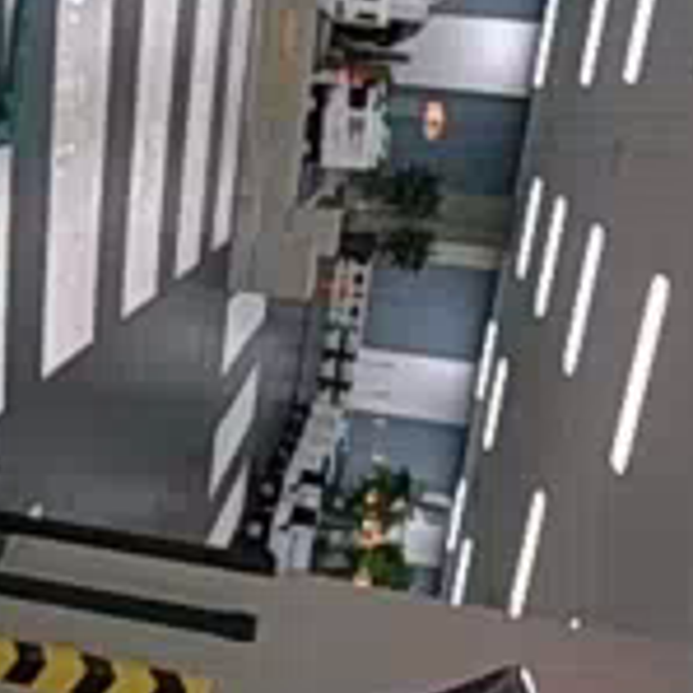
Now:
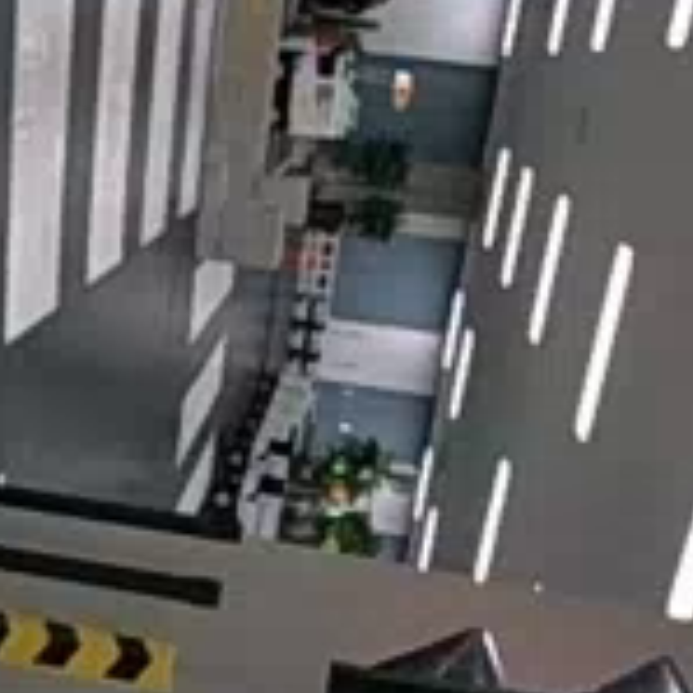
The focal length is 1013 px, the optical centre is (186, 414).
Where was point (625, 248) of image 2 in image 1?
[661, 280]
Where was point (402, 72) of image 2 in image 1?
[433, 103]
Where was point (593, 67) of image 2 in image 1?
[626, 99]
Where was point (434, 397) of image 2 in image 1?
[467, 428]
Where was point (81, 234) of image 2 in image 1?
[117, 269]
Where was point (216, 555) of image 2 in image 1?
[249, 588]
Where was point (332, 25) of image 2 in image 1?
[364, 58]
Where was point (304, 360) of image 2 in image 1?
[336, 389]
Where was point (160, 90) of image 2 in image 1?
[194, 126]
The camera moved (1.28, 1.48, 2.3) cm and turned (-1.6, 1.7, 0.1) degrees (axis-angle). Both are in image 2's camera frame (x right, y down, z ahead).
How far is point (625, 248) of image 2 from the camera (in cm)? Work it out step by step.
Match in image 1: (661, 280)
Lens distortion: small
With the camera's turn undone = (661, 280) rotated by (1.6, -1.7, -0.1) degrees = (626, 252)
Shift in y = 252 - 248 = 4 px, too small to triangulate
Estimated depth ≈ 613.0 cm
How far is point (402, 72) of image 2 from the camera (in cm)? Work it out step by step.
Match in image 1: (433, 103)
Lens distortion: small
With the camera's turn undone = (433, 103) rotated by (1.6, -1.7, -0.1) degrees = (403, 74)
Shift in y = 74 - 72 = 2 px, too small to triangulate
Estimated depth ≈ 1259.8 cm
